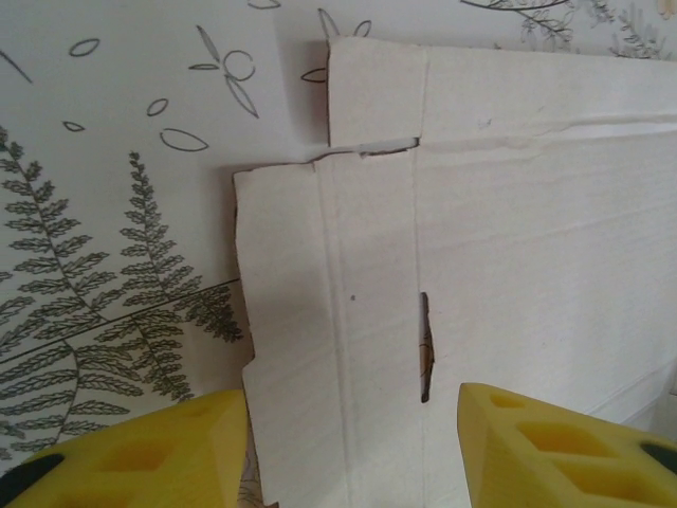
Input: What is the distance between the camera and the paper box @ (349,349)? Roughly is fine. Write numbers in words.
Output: One hundred twenty-three millimetres.
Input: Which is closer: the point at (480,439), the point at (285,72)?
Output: The point at (480,439).
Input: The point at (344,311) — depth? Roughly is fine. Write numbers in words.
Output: One hundred nineteen millimetres.
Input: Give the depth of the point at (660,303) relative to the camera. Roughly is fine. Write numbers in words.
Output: Two hundred twenty-one millimetres.
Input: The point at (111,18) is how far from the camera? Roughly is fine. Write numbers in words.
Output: Seventy-nine millimetres.
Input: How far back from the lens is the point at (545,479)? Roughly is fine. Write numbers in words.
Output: Fifty-six millimetres.
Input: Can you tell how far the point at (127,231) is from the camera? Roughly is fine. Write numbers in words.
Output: Eighty-seven millimetres.
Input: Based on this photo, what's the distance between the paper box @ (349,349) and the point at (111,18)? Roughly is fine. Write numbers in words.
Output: Ninety-eight millimetres.
